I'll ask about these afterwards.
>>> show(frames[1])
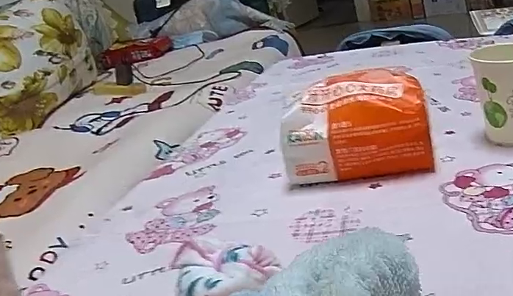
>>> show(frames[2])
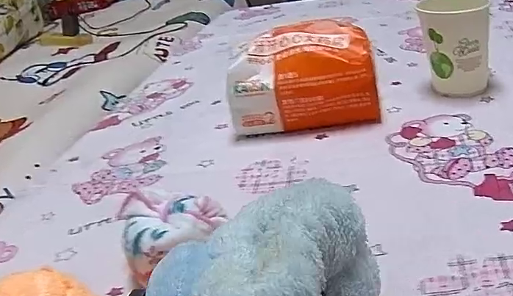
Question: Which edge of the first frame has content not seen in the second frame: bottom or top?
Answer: Top

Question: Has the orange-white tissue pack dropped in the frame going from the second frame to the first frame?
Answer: Yes

